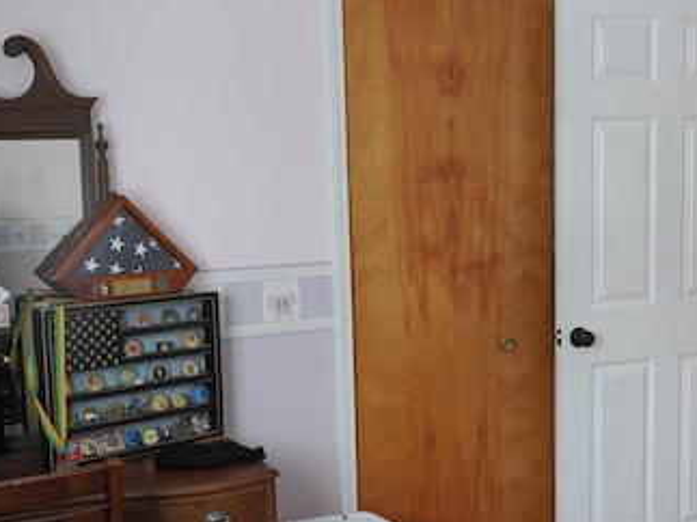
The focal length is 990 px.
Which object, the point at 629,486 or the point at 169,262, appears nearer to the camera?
the point at 169,262

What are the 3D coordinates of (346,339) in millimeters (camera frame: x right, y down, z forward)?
(-7, 239, 2985)

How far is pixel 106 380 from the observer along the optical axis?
2.51 m

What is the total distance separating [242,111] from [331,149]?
290mm

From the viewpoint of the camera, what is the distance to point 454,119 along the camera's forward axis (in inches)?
122

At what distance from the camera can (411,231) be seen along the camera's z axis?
121 inches

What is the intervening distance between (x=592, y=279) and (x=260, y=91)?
120cm

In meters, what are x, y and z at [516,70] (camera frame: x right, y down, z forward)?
(0.54, -0.61, 3.20)

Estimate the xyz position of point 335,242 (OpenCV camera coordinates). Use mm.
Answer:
(-39, -53, 2972)

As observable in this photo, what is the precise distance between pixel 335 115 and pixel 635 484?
1.56m

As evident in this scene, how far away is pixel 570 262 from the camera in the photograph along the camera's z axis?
313 centimetres

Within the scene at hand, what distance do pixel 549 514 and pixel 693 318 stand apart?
2.68ft

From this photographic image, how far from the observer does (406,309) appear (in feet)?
10.1

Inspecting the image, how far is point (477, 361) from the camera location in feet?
10.4

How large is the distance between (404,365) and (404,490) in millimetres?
400

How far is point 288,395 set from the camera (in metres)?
2.94

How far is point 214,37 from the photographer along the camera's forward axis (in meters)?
2.79

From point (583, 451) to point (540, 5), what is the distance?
144 cm

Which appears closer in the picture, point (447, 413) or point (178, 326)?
point (178, 326)

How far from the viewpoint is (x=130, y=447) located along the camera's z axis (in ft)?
8.29
